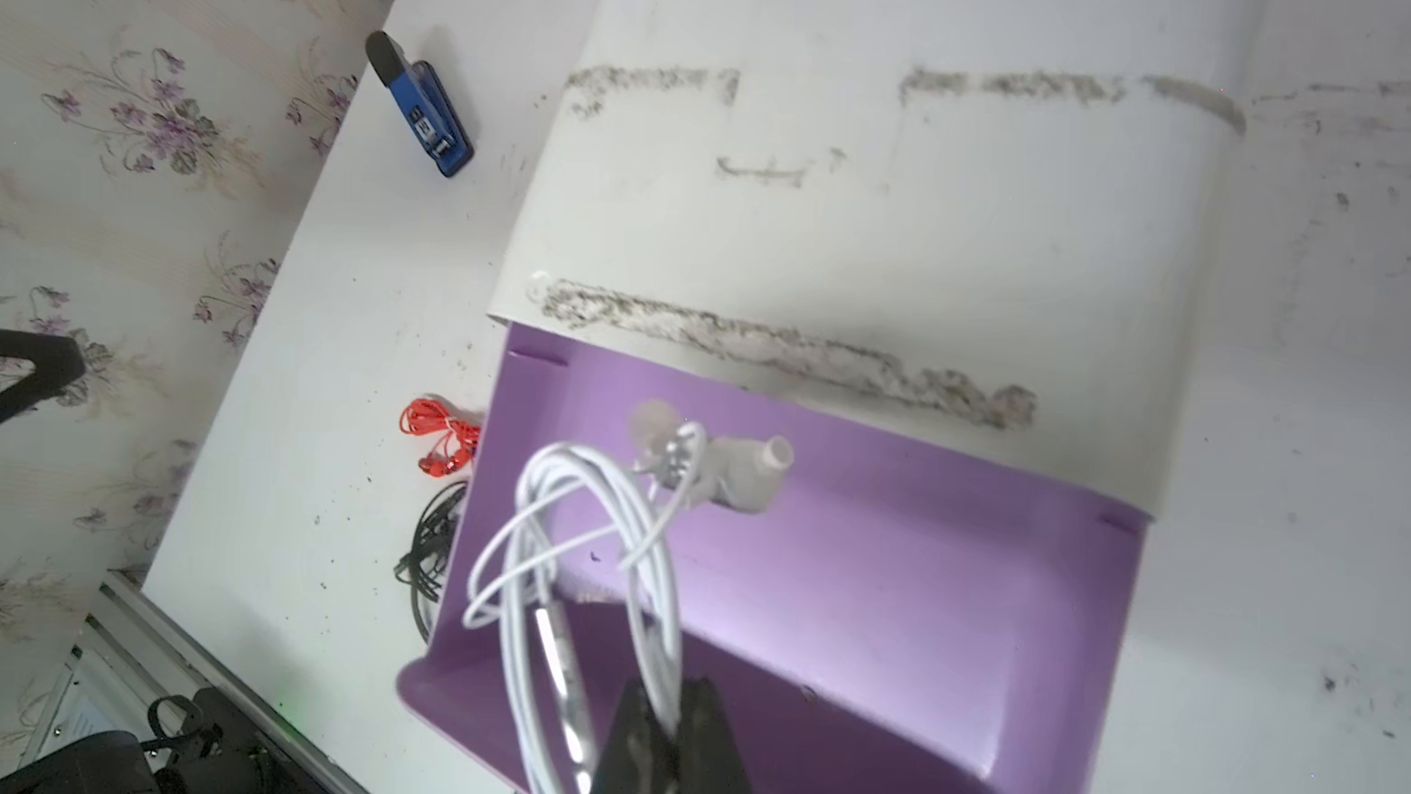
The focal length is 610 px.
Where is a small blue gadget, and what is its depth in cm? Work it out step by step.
Position in the image: (412, 82)
Endpoints: (379, 31), (464, 165)
Apparent size = √((464 - 379)² + (165 - 31)²) = 159 px
Physical size ≈ 15.3 cm
Depth = focal length × physical size / apparent size = 610 × 15.3 / 159 = 58.7 cm
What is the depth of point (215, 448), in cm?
60.5
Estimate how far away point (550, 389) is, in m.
0.25
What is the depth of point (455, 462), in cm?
47.1
